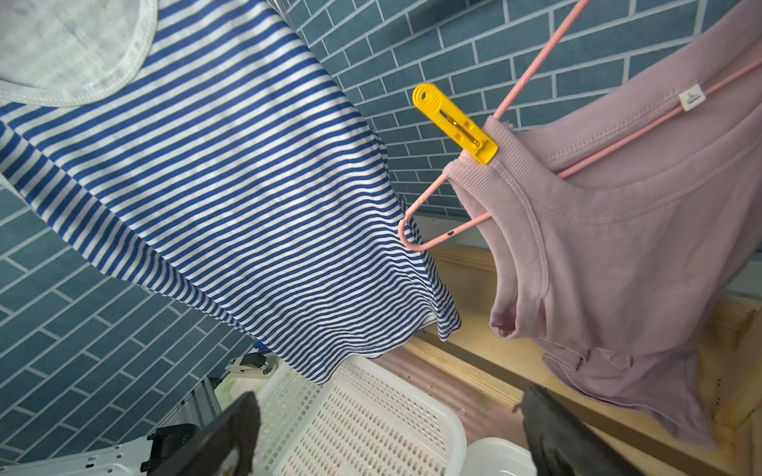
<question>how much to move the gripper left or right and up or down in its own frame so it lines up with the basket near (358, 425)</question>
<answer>0.048m left and 0.379m down</answer>
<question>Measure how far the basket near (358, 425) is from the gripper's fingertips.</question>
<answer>0.443m</answer>
